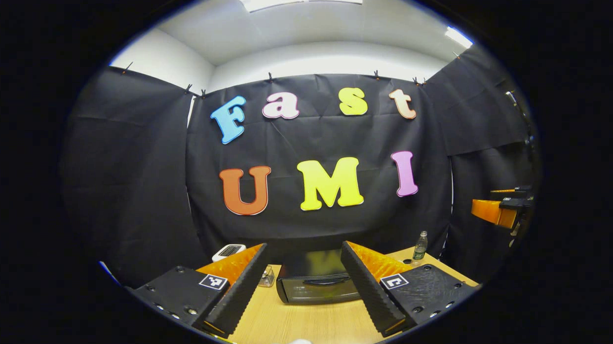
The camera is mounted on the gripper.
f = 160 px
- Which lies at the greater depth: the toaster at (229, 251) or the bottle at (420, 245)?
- The toaster.
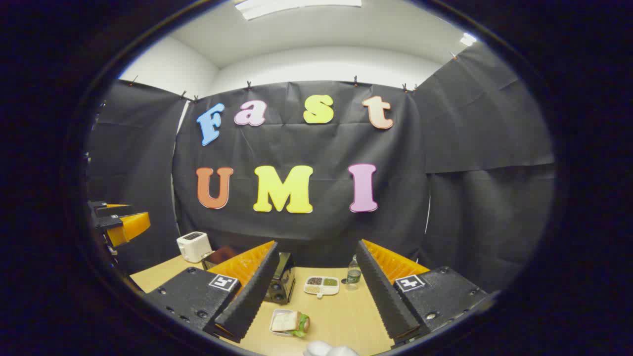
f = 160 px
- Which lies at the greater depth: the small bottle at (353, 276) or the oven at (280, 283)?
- The small bottle.
